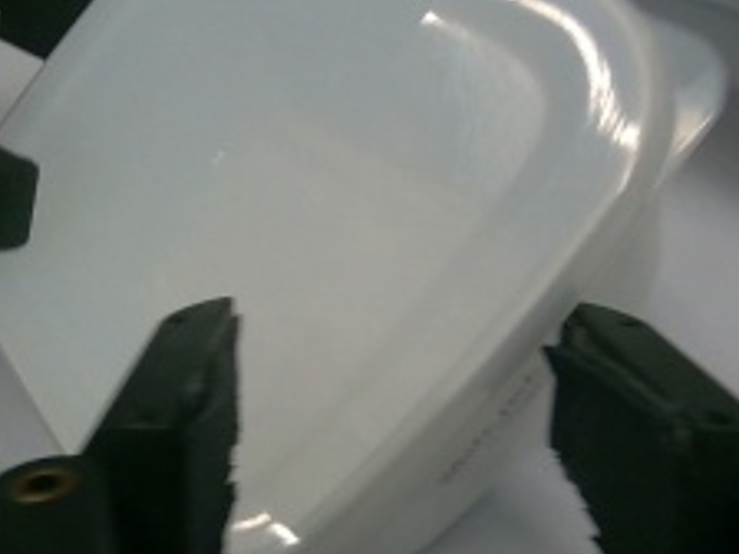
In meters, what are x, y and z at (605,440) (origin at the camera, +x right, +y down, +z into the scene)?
(0.026, 0.018, 0.080)

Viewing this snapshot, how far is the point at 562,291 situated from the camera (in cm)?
9.6

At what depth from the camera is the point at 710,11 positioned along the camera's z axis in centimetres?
19.8

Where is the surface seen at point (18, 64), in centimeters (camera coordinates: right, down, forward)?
(-14.1, -8.5, 28.6)

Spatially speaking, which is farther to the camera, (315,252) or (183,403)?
(315,252)

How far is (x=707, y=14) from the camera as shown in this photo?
0.197 meters

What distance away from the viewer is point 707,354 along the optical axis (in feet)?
0.518

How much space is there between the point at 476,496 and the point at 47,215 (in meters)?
0.116

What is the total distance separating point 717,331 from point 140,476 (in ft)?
0.446

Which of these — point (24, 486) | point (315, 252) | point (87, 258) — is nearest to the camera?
point (24, 486)

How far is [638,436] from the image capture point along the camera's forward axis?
7.3 cm

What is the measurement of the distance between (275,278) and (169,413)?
0.059 meters

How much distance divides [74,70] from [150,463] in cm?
13.0

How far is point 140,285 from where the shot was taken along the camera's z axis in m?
0.142

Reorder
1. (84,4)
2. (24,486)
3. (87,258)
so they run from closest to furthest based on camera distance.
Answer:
(24,486), (87,258), (84,4)

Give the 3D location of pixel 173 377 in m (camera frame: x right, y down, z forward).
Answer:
(-0.020, 0.010, 0.073)

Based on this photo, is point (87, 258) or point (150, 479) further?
point (87, 258)

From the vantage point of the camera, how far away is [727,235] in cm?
16.9

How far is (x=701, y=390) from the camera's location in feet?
0.240

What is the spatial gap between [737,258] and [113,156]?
5.56 inches

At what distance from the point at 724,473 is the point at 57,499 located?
61 mm

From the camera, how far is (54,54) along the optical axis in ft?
0.574

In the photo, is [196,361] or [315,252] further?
[315,252]
